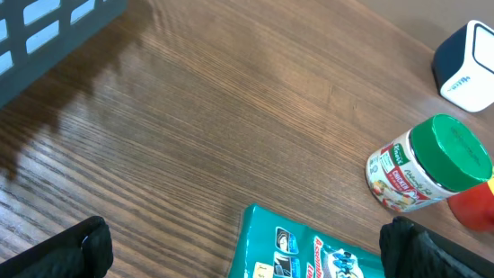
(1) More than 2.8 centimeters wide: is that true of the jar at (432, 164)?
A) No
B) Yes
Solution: B
